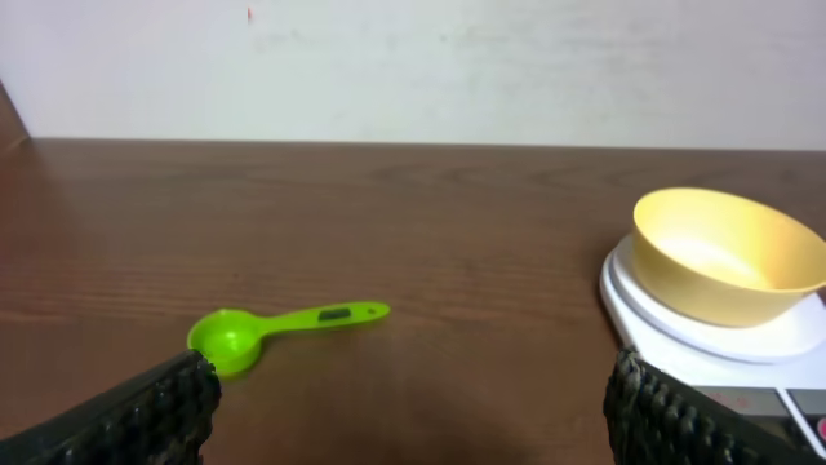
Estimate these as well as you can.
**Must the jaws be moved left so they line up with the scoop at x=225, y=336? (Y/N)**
Y

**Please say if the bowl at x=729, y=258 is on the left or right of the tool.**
Right.

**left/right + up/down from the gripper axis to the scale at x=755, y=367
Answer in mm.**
The in-plane displacement from the gripper axis to the scale at x=755, y=367 amounts to 216 millimeters to the right and 121 millimeters down.

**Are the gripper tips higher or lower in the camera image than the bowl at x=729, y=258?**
In the camera image, the gripper tips appear lower than the bowl at x=729, y=258.

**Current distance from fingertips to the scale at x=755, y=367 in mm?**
Something like 279 millimeters.

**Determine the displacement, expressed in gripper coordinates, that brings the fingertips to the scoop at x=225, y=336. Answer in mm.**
Go 132 millimeters to the left, 119 millimeters down and 157 millimeters forward.

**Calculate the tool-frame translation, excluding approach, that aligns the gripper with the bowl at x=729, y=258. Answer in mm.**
To line the gripper up with the bowl at x=729, y=258 in its own frame, it should move 243 millimeters to the right and 87 millimeters down.

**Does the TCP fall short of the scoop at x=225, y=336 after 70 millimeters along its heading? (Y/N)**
Y

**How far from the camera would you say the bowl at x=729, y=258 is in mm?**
The bowl at x=729, y=258 sits about 321 millimeters away.

